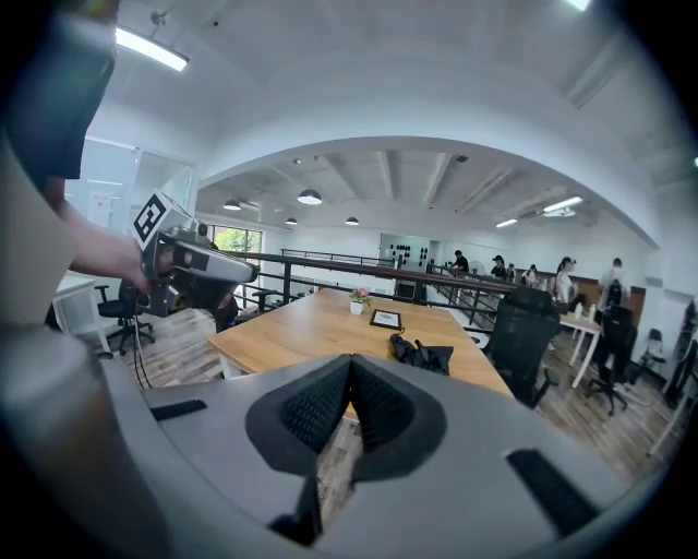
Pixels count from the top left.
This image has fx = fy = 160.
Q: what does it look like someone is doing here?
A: someone seems to be using hand-held grippers at a table, perhaps to handle the black folded item on it.
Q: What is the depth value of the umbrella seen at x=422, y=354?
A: ~40 centimeters
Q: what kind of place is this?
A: an open office or workshop space
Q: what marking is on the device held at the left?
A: a black and white square marker
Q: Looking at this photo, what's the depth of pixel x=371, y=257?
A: ~652 centimeters
